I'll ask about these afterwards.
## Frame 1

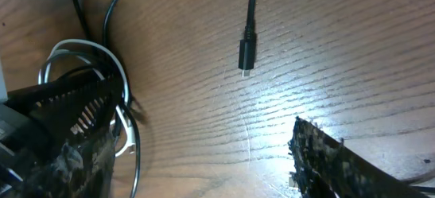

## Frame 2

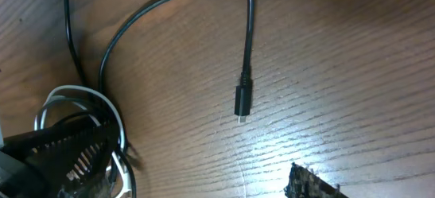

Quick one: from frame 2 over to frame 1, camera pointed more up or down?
down
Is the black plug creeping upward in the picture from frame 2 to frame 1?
yes
